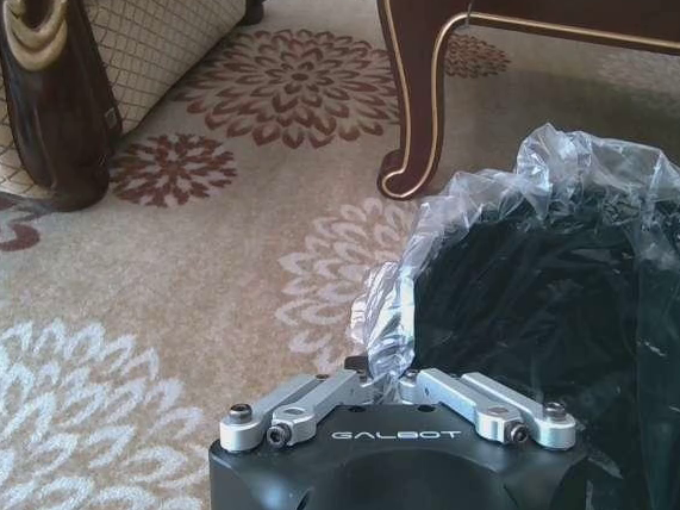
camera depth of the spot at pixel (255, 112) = 99.0 cm
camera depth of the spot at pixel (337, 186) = 83.3 cm
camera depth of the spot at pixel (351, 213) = 78.3 cm
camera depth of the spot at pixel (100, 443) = 50.4 cm
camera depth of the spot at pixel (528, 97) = 112.0 cm
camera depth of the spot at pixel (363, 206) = 79.8 cm
